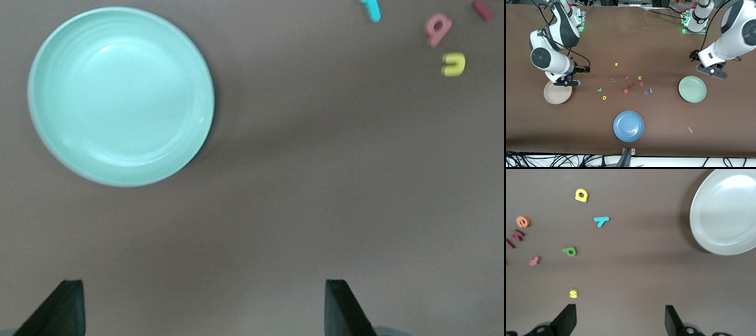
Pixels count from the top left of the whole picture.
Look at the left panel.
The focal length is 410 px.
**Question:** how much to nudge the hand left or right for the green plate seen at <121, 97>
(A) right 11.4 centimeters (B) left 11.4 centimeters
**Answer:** B

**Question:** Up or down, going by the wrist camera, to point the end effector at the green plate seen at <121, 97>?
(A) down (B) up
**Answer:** B

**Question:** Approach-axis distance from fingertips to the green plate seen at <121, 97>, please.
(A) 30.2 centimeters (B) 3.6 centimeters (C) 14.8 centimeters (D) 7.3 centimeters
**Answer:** A

